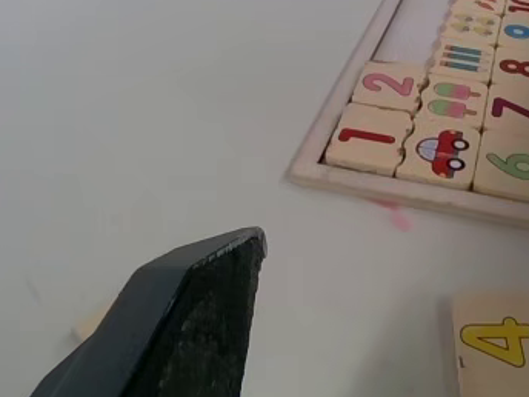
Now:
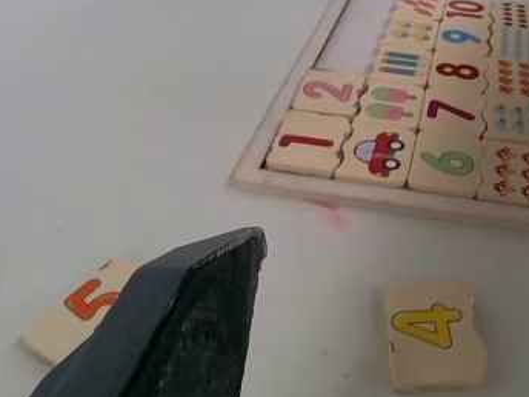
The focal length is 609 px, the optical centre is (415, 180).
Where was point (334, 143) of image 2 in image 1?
[395, 140]
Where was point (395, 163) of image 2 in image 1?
[460, 164]
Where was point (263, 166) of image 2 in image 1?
[322, 161]
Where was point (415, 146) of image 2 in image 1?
[481, 147]
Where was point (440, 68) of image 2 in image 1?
[504, 65]
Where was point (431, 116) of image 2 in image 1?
[496, 115]
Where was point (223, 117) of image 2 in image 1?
[280, 108]
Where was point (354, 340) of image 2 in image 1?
[419, 352]
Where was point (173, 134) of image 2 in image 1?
[228, 123]
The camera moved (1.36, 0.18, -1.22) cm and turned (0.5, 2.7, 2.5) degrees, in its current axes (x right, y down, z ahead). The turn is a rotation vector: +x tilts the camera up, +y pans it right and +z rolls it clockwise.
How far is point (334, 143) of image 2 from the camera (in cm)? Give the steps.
Match in image 1: (395, 140)
Lens distortion: small
Without the rotation = (395, 140) rotated by (-0.5, -2.7, -2.5) degrees = (365, 147)
Disparity in x = 365 - 334 = 31 px
Pixels from centre = 365 - 415 = -50 px
Depth = (focal length * move right - pixels from centre * move ahead) / disparity = (609 * 1.36 - (-50) * (-1.22)) / 31 = (828.24 - 61) / 31 = 767.24 / 31 = 24.7 cm
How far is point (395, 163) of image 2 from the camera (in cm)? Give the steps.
Match in image 1: (460, 164)
Lens distortion: small
Without the rotation = (460, 164) rotated by (-0.5, -2.7, -2.5) degrees = (431, 168)
Disparity in x = 431 - 395 = 36 px
Pixels from centre = 431 - 415 = 16 px
Depth = (focal length * move right - pixels from centre * move ahead) / disparity = (609 * 1.36 - 16 * (-1.22)) / 36 = (828.24 - (-19.52)) / 36 = 847.76 / 36 = 23.5 cm
